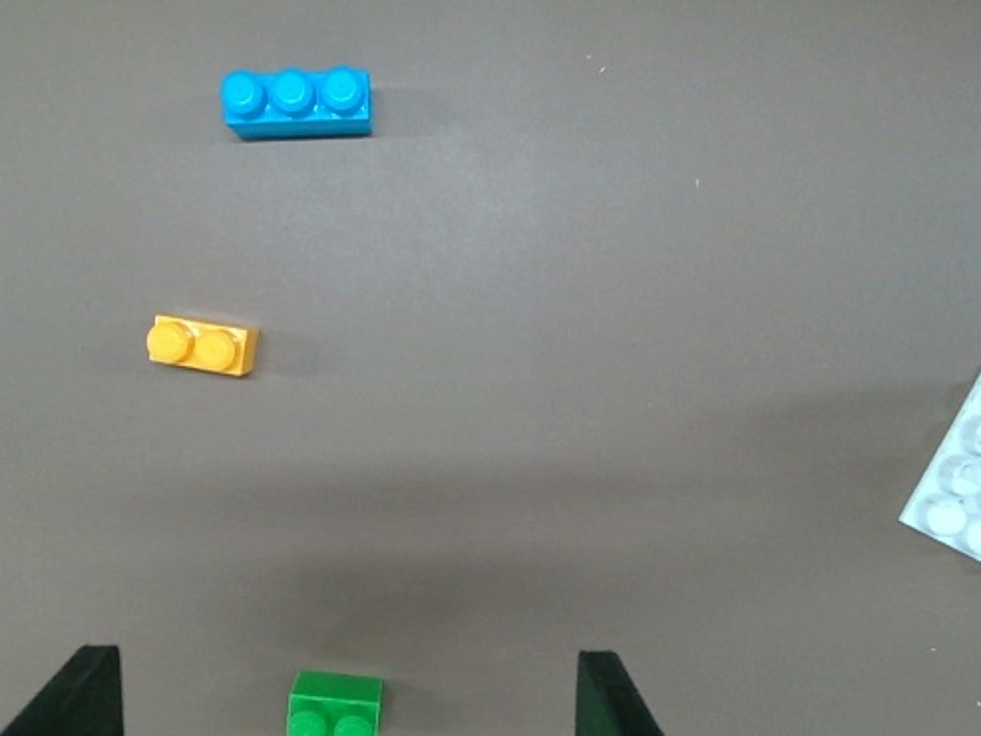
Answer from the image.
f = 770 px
Does aligning the hand with the green brick near <331, 705> involve moving right? True or false?
false

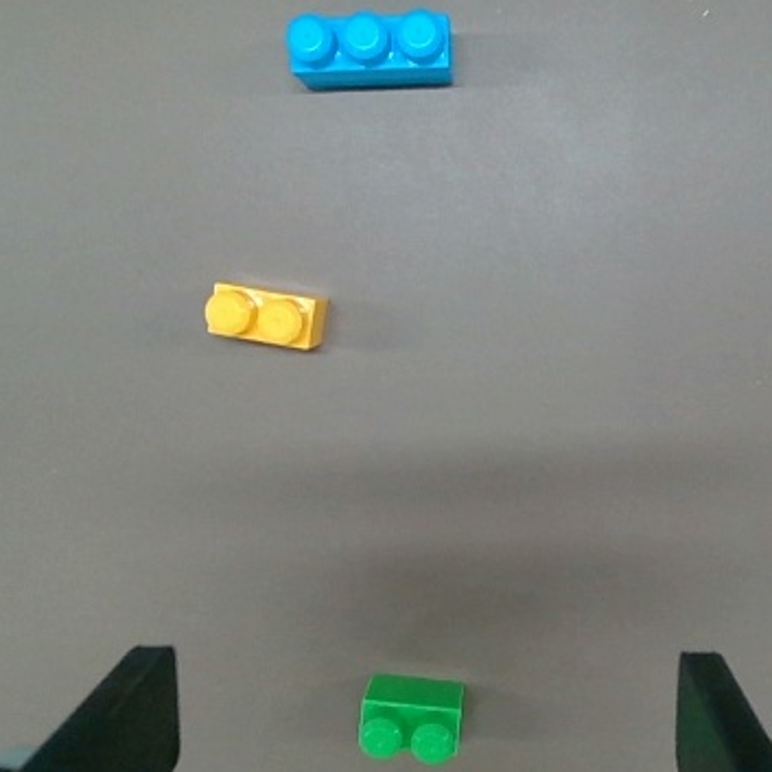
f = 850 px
Does aligning the hand with the yellow block near <256, 316> involve moving right? True or false?
false

